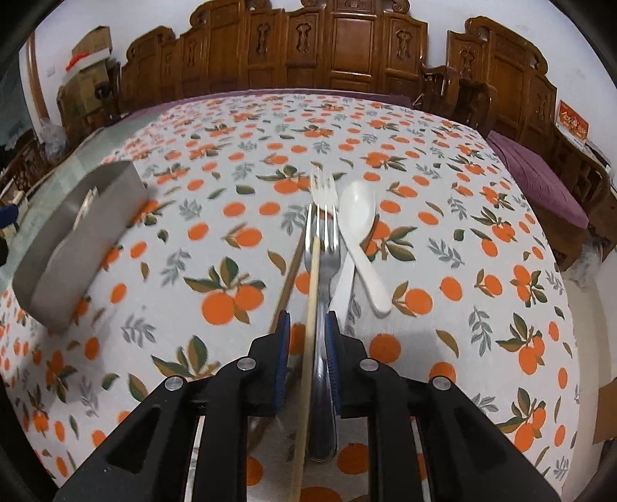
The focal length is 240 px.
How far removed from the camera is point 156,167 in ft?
0.940

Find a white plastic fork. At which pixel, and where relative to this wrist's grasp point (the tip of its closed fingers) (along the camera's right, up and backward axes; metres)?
(322, 189), offset (0.014, 0.106, -0.097)

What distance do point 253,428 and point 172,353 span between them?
0.073 metres

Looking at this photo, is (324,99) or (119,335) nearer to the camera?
(119,335)

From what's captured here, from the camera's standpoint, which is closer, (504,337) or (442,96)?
(504,337)

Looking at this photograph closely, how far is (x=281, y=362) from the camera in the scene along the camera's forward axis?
3.25 inches

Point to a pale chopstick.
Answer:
(311,294)

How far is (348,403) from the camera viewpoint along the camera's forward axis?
0.212ft

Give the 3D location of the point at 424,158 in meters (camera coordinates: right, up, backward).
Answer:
(0.163, 0.142, -0.279)

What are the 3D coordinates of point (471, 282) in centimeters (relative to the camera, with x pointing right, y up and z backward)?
(13.5, -1.8, -16.1)

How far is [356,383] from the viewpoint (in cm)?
7.2

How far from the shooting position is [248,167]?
259mm

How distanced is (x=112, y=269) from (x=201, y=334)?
13.0cm

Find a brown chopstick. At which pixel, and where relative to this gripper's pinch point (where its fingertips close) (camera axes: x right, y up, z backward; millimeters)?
(291,270), offset (-12, 29, -43)

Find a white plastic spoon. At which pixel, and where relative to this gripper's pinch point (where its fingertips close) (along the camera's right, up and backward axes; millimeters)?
(361, 224), offset (43, 66, -58)

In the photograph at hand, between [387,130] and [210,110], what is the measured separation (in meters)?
0.399

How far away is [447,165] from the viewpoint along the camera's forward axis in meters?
0.273

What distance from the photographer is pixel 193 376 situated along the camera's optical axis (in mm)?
124

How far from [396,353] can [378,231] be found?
4.08 inches

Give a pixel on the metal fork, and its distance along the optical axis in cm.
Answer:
[330,261], 17.3 cm

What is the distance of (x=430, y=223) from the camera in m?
0.201

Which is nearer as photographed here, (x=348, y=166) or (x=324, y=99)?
(x=348, y=166)
